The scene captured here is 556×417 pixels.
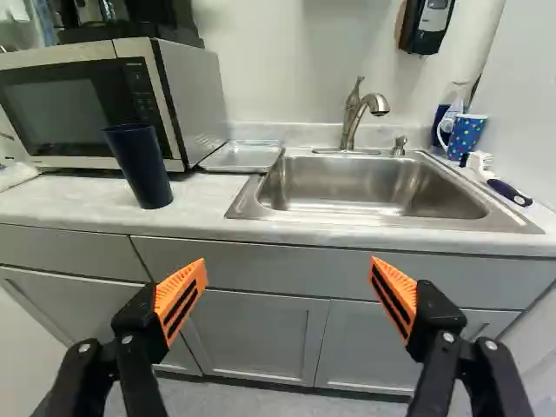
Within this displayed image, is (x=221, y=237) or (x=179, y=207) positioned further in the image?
(x=179, y=207)

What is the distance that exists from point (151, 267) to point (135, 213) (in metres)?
0.131

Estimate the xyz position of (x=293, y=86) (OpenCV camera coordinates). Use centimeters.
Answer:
(2.8, -50.6, 80.0)

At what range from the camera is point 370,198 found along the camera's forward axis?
82.6 centimetres

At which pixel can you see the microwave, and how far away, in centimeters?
(56, 105), 49.6 centimeters

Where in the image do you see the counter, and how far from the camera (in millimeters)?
(87, 203), 485 millimeters

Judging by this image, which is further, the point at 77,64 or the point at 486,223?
the point at 77,64

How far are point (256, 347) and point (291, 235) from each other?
46.8 cm

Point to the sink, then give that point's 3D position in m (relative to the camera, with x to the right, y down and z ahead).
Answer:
(373, 186), at (0.338, -0.120, 0.807)

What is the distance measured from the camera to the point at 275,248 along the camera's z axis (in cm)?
41.9

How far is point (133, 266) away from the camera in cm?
49.5

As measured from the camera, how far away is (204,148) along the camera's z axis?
2.168 feet

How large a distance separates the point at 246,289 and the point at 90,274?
417mm

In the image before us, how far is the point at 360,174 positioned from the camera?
792 mm

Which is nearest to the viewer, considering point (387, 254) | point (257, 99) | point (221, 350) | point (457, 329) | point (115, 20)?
point (457, 329)

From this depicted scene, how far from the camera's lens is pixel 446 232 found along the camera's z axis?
0.385 meters

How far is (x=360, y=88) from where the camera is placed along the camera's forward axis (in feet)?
2.563

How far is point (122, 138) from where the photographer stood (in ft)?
1.214

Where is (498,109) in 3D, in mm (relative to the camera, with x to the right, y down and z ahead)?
(621, -315, 588)

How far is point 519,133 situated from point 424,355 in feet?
2.371
